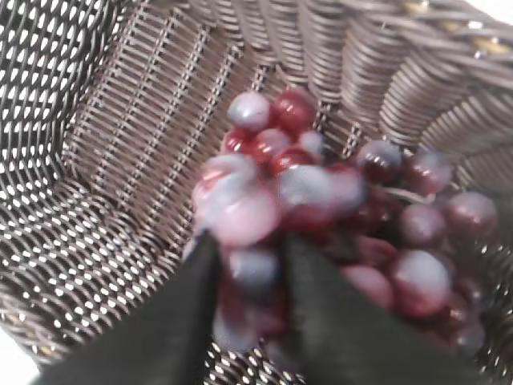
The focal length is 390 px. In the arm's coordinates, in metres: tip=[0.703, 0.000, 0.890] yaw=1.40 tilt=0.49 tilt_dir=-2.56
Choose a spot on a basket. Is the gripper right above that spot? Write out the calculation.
Basket: pixel (119, 120)
Spot straight below the gripper: (254, 260)
Gap right in the picture ~ -0.144 m
Gap up in the picture ~ 0.053 m
Picture right, in the arm's axes = (cos(yaw), sin(yaw)) = (cos(1.40), sin(1.40)) = (0.170, 0.985)
Picture up, in the arm's axes = (-sin(yaw), cos(yaw)) = (-0.985, 0.170)
Move = gap right * picture right + gap up * picture up = -0.144 * (0.170, 0.985) + 0.053 * (-0.985, 0.170) = (-0.077, -0.133) m
Target = tip + move = (0.703, 0.000) + (-0.077, -0.133) = (0.626, -0.133) m
Length of the move = sqrt((-0.077)**2 + (-0.133)**2) = 0.154 m
Lined up (within 0.02 m)? 0.154 >= 0.02, so no
